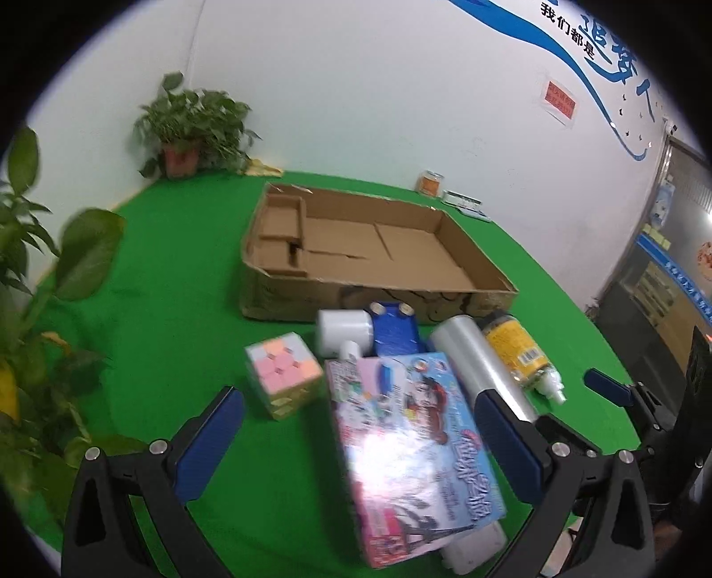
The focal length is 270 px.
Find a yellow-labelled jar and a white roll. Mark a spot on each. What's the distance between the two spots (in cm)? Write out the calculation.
Yellow-labelled jar: at (514, 345), depth ≈ 30.6 cm
White roll: at (343, 331), depth ≈ 28.9 cm
Difference across the image ≈ 21.7 cm
Depth difference = 30.6 - 28.9 = 1.7 cm
Total distance = sqrt(difference across the image^2 + depth difference^2) = sqrt(21.7^2 + 1.7^2) = 21.8 cm
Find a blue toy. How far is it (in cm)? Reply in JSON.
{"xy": [394, 329], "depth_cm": 31.3}
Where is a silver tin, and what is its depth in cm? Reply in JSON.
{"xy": [479, 360], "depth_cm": 27.0}
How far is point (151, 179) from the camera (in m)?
0.676
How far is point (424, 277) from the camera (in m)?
0.497
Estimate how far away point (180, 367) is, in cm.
25.4
